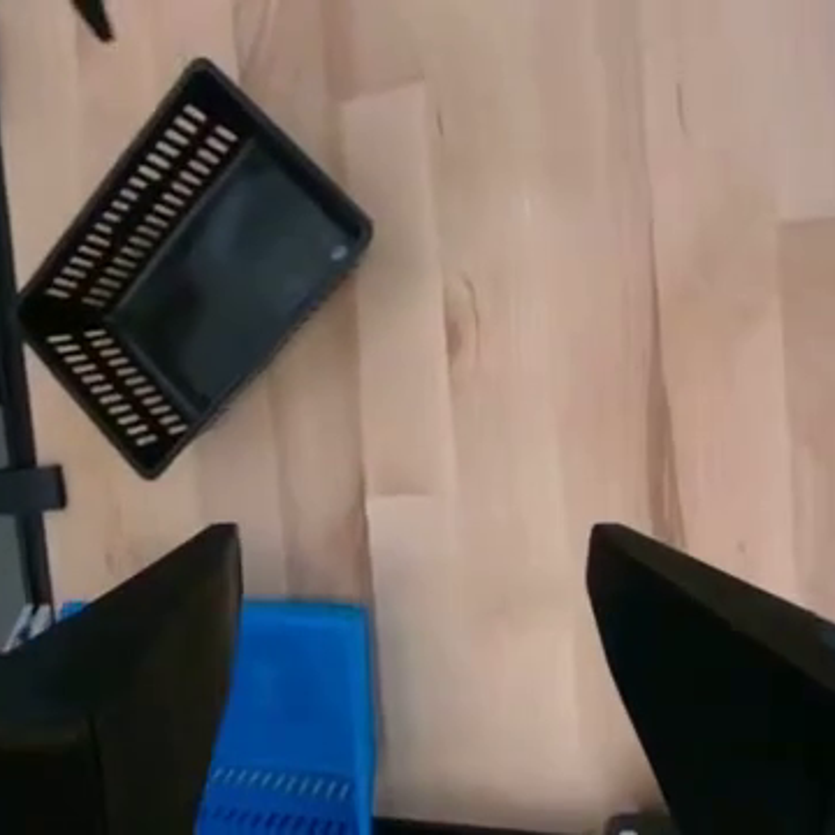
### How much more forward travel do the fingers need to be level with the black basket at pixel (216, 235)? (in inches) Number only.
11.6

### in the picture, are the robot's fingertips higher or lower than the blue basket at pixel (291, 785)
higher

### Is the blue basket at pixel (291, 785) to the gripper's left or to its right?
left

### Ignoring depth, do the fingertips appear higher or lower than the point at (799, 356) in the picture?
lower

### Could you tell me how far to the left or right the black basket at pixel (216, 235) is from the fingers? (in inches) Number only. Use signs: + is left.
3.2

